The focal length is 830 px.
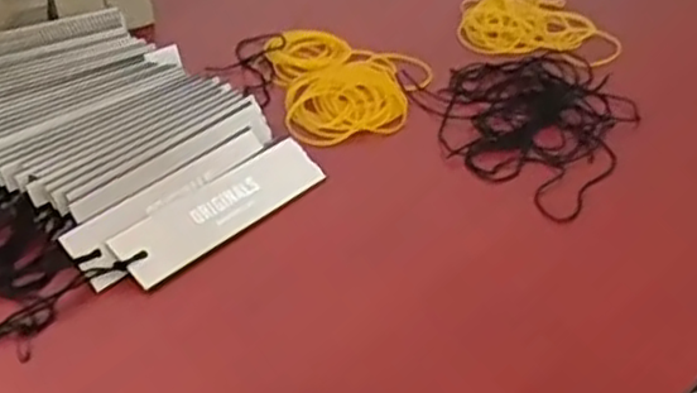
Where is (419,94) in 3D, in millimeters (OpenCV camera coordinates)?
(48, -68, 553)

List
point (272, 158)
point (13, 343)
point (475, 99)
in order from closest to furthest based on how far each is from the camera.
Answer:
point (13, 343)
point (272, 158)
point (475, 99)

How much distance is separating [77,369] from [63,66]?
0.208m

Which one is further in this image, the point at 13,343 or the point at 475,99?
the point at 475,99

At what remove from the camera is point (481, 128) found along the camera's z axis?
0.527 meters

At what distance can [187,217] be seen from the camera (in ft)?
1.432

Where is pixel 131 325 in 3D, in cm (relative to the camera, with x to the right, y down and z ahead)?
(-10.2, 6.1, 39.5)

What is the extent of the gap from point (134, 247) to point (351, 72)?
8.00 inches

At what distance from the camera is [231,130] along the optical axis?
1.581ft

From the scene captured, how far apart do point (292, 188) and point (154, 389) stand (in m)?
0.145

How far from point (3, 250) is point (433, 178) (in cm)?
23.7

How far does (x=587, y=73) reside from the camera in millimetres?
592

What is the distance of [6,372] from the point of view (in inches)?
14.55

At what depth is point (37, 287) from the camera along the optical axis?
0.406m

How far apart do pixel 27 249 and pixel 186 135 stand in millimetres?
102

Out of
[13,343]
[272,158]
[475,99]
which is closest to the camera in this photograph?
[13,343]

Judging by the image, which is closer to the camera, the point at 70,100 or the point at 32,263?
the point at 32,263

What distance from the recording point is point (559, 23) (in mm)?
642

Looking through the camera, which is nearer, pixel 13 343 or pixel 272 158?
pixel 13 343

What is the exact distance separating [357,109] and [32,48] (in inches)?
7.90

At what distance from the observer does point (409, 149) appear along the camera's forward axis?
1.687 ft

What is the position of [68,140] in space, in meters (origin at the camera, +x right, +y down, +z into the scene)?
(-0.144, -0.028, 0.443)

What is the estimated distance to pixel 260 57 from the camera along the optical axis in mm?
578
